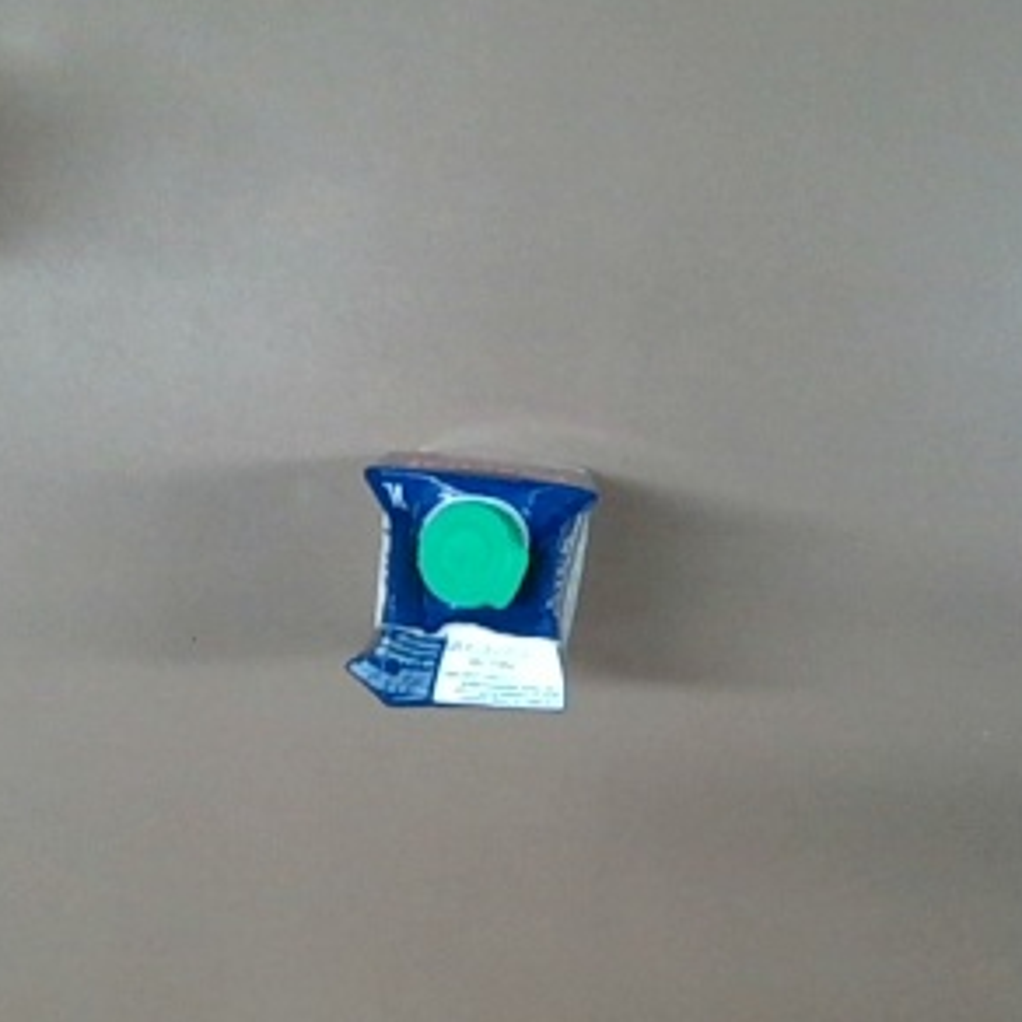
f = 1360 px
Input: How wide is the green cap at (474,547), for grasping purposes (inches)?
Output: About 1.3 in
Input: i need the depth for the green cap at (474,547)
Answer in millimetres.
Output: About 393 mm
